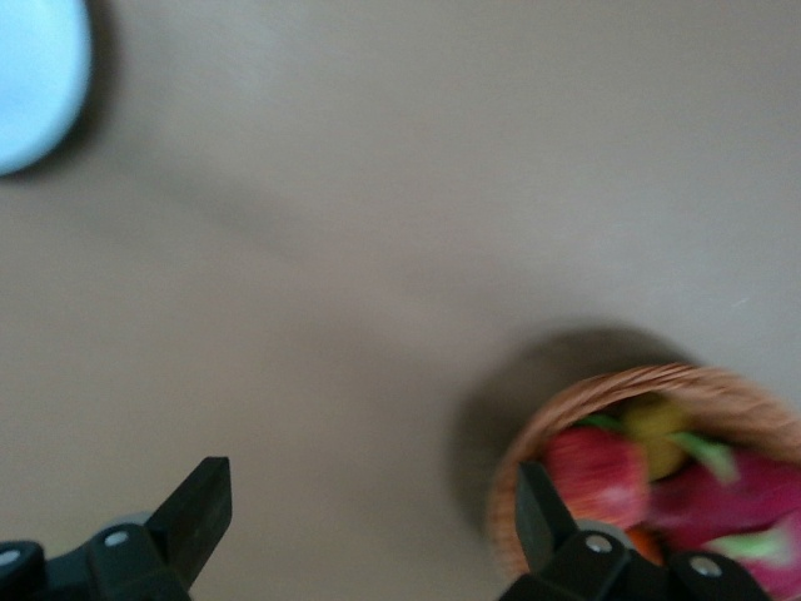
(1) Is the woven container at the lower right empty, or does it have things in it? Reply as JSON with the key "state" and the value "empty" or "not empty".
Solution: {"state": "not empty"}
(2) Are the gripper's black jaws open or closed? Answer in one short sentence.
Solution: The gripper is open.
(3) After a 30 cm push forward along its pointing axis, is the end effector still shy of the blue plate located at (31, 74)? Return JSON.
Solution: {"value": false}
(4) Q: in the end effector's frame, how should the end effector translate to align with the blue plate located at (31, 74)? Answer in cm. Return JSON. Use signs: + is right and up.
Solution: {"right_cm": -25.0, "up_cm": 20.8}
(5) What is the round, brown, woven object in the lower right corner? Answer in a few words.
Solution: A wicker basket
